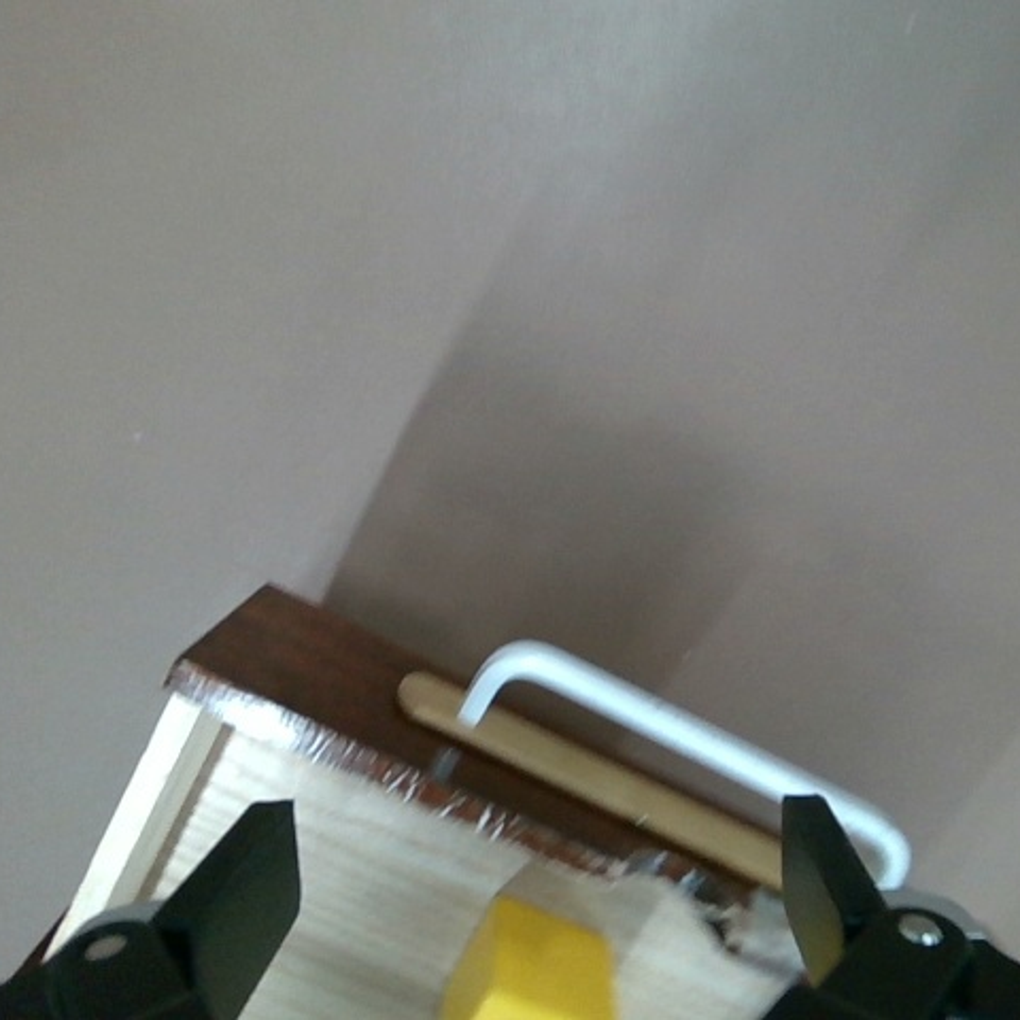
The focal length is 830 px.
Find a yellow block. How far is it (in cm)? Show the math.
Pixel: (530, 967)
Endpoints: (462, 956), (613, 956)
Size in the image = 613 - 462 = 151 px
Real size: about 5.6 cm
Depth = focal length * real size / size in the image = 830 * 5.6 / 151 = 30.8 cm
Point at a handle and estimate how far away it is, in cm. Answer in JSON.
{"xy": [672, 734], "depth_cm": 26.6}
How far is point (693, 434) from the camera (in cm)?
38.3
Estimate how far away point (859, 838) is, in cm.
28.1
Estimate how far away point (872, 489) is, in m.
0.392
